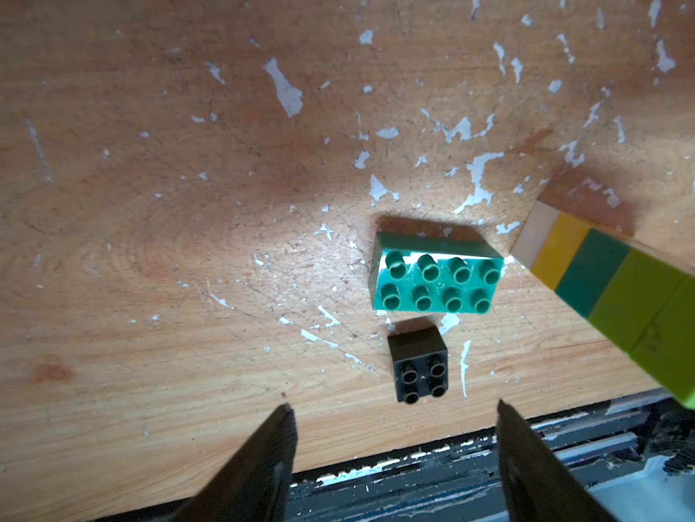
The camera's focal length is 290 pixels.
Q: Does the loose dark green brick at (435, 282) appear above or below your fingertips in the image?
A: Above
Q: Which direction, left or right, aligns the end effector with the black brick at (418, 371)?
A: Right
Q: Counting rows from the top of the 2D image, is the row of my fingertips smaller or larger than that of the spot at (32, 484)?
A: Smaller
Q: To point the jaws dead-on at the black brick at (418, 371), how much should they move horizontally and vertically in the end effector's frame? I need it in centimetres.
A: 1.6 centimetres to the right / 4.5 centimetres down
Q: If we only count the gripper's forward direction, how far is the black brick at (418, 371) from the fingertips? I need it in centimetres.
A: 6.0 centimetres
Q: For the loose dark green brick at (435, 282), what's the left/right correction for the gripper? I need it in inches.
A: 0.9 inches to the right
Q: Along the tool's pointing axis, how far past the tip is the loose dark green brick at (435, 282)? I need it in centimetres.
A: 6.2 centimetres
